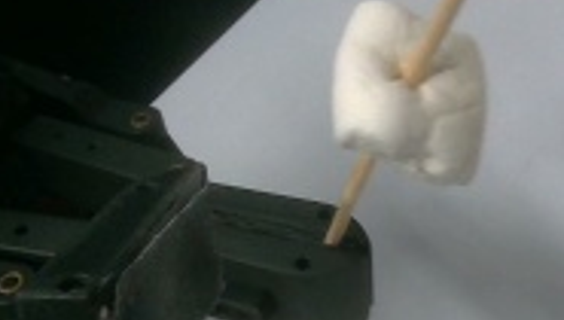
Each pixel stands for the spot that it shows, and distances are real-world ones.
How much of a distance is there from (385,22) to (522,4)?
0.212 meters

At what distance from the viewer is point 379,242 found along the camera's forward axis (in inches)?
10.17

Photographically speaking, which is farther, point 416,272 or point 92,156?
point 416,272

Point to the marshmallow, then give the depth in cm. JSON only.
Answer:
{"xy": [410, 111], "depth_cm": 9.5}

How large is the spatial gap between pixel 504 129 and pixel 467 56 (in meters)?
0.161

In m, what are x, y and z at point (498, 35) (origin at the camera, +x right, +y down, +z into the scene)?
(0.095, -0.055, 0.283)

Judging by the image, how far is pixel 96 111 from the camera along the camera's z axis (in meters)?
0.170

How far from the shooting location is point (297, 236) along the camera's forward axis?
13.2 cm

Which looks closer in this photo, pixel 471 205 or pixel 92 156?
pixel 92 156

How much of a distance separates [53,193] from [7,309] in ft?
0.135

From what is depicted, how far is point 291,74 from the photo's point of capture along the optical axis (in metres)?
0.371

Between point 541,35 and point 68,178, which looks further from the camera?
point 541,35

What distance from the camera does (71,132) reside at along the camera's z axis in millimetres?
166

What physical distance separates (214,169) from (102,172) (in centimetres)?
20.6

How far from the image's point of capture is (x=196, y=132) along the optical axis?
1.312 ft

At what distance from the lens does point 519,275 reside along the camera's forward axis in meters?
0.209

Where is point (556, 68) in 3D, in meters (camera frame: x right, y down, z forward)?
(0.108, -0.036, 0.251)

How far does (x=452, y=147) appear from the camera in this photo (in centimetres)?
9.8
